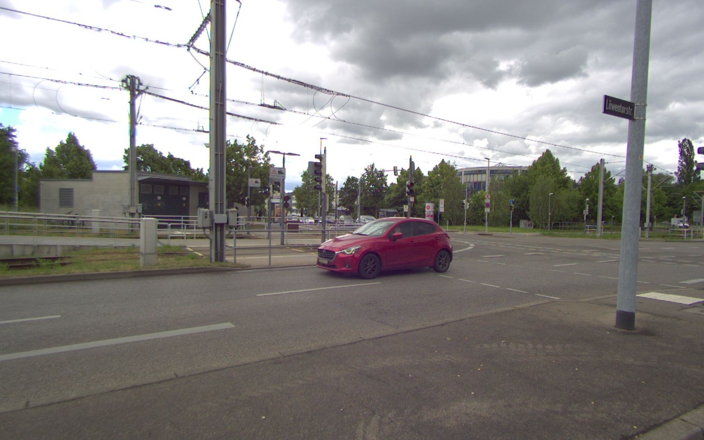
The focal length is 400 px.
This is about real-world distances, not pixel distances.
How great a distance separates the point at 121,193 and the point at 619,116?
28.7 metres

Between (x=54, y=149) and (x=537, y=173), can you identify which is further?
(x=537, y=173)

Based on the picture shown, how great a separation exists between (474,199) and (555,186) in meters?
16.4

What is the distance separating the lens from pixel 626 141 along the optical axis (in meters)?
5.07

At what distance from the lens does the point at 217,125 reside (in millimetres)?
11060

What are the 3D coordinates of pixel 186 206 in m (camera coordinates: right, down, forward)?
(-13.21, -1.01, 31.39)

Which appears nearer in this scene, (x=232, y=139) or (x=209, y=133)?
(x=209, y=133)

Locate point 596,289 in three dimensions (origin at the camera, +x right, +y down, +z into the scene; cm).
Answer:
(511, 139, 843)

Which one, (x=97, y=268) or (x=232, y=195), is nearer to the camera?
(x=97, y=268)

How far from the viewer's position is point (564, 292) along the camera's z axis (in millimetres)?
7865

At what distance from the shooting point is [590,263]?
1339cm

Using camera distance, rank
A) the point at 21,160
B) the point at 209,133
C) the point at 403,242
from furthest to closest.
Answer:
the point at 21,160, the point at 209,133, the point at 403,242

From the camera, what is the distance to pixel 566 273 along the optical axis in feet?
35.7

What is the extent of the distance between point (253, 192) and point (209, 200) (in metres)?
23.2

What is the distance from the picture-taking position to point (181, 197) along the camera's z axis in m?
30.9

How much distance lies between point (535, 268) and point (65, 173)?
1516 inches

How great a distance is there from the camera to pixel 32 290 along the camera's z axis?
6.99 metres

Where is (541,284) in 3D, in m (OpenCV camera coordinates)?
(4.15, 1.36, 8.77)

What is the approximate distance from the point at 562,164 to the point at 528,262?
61.3 metres

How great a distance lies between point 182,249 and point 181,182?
1814cm

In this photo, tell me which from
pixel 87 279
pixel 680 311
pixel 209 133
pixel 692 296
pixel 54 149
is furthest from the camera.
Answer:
pixel 54 149

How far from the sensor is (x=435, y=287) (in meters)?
8.12

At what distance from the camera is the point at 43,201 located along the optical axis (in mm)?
28299
